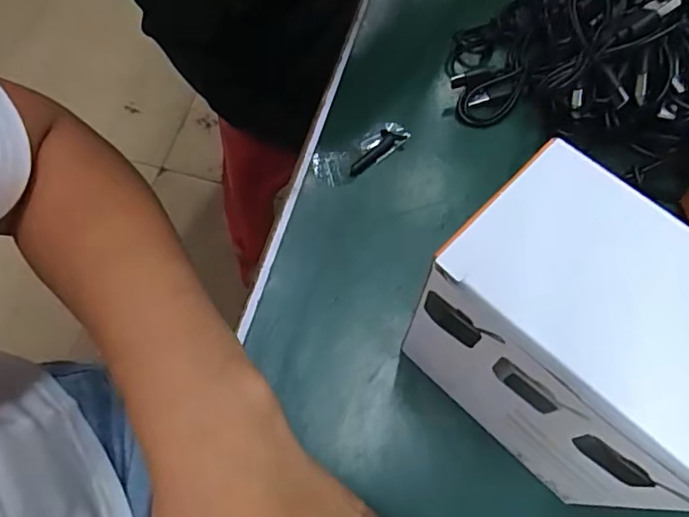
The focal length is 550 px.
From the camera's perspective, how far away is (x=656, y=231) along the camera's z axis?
174 mm

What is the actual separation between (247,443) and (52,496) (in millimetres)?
190

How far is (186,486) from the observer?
0.202 meters

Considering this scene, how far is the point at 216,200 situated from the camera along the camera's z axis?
110.3 centimetres

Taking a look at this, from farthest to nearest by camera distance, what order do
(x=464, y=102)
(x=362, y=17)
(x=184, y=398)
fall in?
(x=362, y=17)
(x=464, y=102)
(x=184, y=398)

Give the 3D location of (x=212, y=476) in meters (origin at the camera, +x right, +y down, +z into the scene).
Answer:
(-0.049, 0.081, 0.201)

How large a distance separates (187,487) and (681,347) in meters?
0.171

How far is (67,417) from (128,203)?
7.51 inches

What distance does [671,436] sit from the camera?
15.0 cm

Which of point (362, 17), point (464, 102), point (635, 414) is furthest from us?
point (362, 17)

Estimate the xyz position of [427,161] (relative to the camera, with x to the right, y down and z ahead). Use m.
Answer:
(0.048, -0.057, 0.323)

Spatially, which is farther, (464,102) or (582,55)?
(464,102)

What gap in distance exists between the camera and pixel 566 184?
18.0 centimetres

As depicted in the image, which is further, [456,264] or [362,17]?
[362,17]

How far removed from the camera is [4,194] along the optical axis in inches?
10.06

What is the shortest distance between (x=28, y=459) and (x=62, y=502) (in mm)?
33

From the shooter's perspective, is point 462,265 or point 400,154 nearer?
point 462,265

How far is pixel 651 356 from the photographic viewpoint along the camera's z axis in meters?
0.160

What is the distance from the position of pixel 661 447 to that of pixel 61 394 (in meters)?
0.376

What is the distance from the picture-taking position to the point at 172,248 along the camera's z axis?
0.265 m

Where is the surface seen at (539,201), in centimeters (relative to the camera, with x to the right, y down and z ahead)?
(6.2, -1.8, 17.8)

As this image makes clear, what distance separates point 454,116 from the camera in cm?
32.9

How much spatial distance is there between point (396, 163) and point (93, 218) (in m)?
0.168
